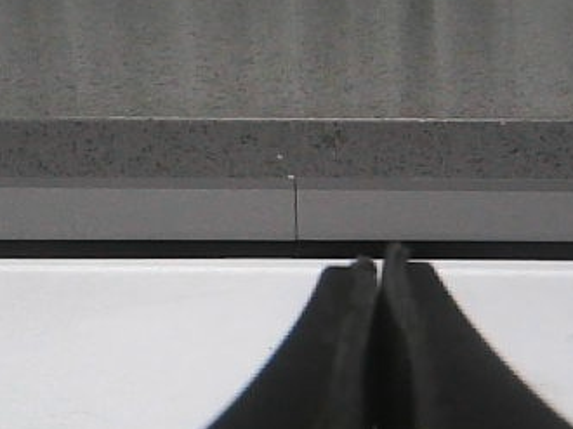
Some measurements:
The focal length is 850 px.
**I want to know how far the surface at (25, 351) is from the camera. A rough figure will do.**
approximately 0.48 m

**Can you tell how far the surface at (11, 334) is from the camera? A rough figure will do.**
approximately 0.50 m

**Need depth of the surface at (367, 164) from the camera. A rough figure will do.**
approximately 0.52 m

